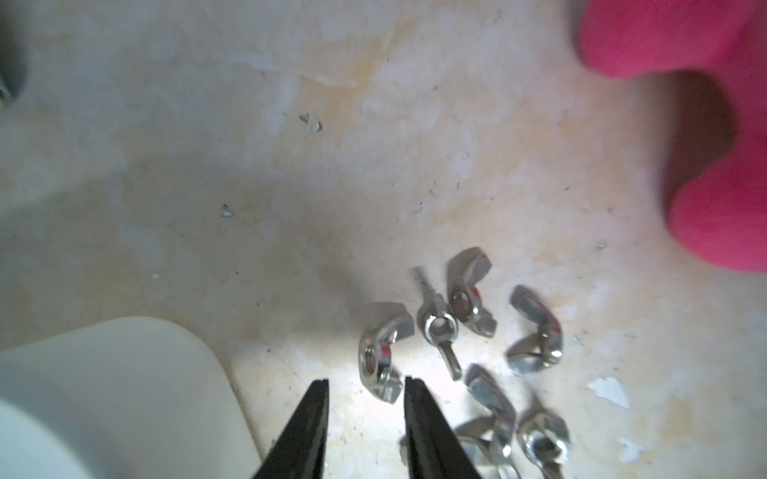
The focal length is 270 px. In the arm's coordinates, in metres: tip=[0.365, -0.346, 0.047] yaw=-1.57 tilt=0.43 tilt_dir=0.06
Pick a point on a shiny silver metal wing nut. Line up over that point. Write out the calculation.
Shiny silver metal wing nut: at (379, 376)
Where the gripper would land: (376, 356)
Gap right in the picture ≈ 0.001 m
Gap up in the picture ≈ -0.009 m
Picture right, in the arm's axes = (cos(yaw), sin(yaw)) = (cos(-1.57), sin(-1.57)) = (0.001, -1.000)
Picture up, in the arm's axes = (-sin(yaw), cos(yaw)) = (1.000, 0.001)
Move = gap right × picture right + gap up × picture up = 0.001 × (0.001, -1.000) + (-0.009) × (1.000, 0.001) = (-0.009, -0.001) m
New position = tip + move = (0.365, -0.346) + (-0.009, -0.001) = (0.356, -0.347) m
Length of the move = √((-0.009)² + (-0.001)²) = 0.009 m
Lined up to begin with (within 0.02 m)? 0.009 < 0.02, so yes
